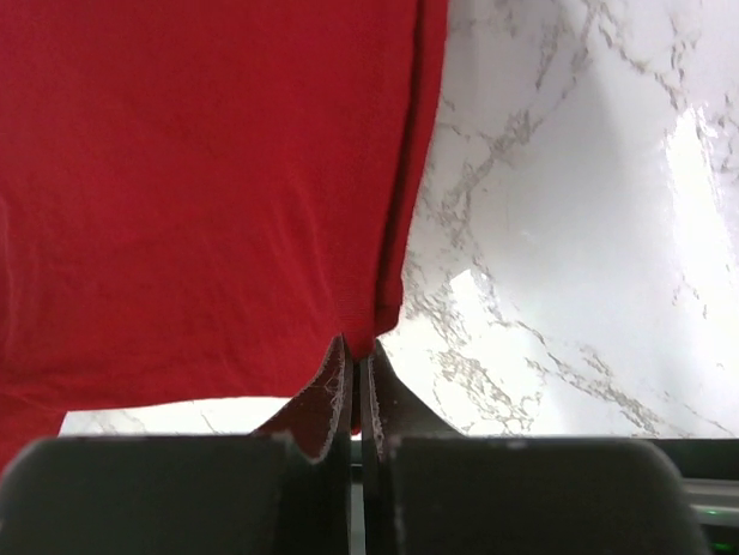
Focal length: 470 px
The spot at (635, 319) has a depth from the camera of eight inches.
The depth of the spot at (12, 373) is fifteen inches.
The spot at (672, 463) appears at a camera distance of nine inches.
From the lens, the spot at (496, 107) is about eight inches away.
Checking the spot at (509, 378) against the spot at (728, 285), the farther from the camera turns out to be the spot at (509, 378).
